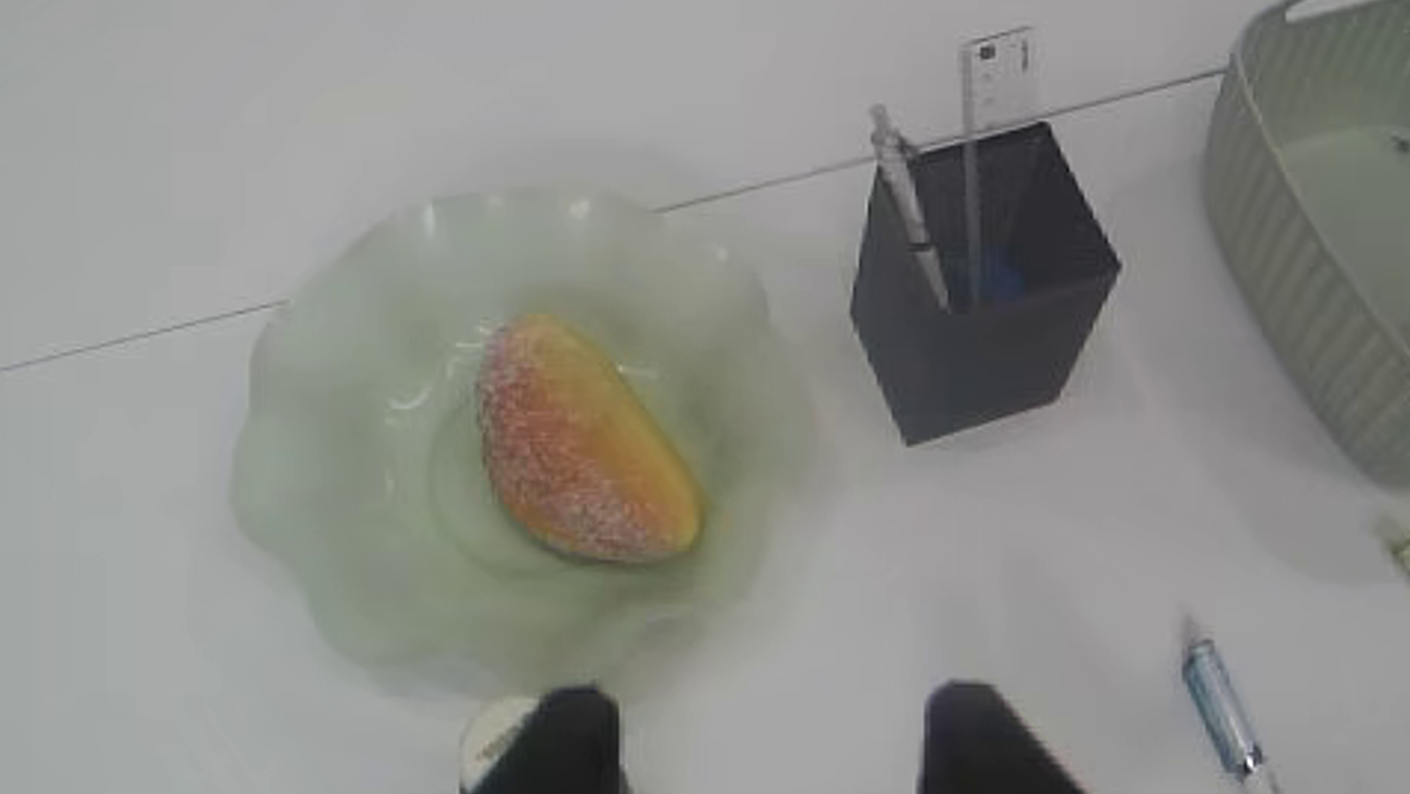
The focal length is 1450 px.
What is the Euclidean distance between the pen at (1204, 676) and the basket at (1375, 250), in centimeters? approximately 24cm
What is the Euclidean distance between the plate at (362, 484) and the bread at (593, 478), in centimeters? approximately 11cm
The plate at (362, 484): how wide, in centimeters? approximately 22cm
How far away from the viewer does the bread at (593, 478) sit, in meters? approximately 0.55m
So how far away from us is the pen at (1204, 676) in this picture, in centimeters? approximately 58cm
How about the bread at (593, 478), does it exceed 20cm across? no
